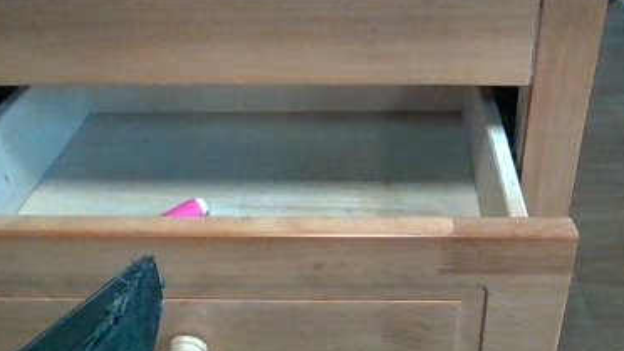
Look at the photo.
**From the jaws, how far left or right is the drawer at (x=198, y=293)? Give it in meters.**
0.091 meters to the left

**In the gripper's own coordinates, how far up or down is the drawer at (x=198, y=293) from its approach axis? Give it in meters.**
0.163 meters down

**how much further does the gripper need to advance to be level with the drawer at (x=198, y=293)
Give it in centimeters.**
16.2 centimeters

